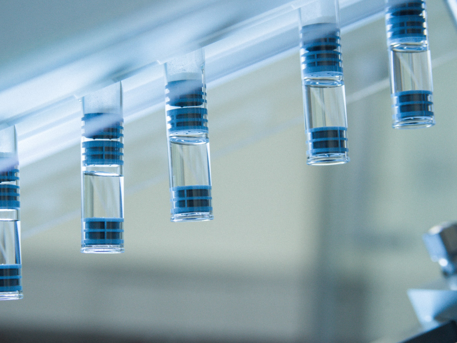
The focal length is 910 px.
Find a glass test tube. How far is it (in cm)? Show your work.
Location: (188, 138)
Edge pixels: (185, 56), (192, 220)
Apparent size = √((192 - 185)² + (220 - 56)²) = 164 px
True size ≈ 4.3 cm
Depth = focal length × true size / apparent size = 910 × 4.3 / 164 = 23.9 cm
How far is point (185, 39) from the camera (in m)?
0.206
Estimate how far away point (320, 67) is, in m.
0.245
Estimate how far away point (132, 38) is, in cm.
19.6
